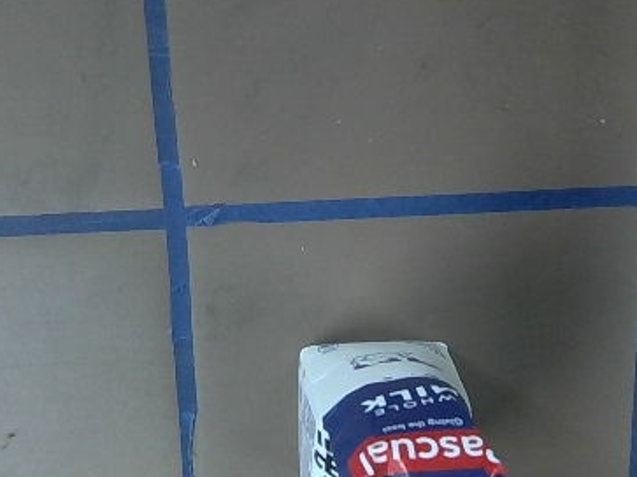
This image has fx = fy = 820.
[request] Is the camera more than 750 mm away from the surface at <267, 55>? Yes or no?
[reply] No.
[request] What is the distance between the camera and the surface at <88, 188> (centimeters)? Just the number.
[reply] 39.7
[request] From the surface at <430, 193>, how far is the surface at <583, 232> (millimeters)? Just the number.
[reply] 79
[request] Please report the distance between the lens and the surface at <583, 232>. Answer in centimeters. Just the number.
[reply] 41.0
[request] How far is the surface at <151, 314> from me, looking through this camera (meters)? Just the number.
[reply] 0.408
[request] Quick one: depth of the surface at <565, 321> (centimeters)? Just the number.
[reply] 41.6
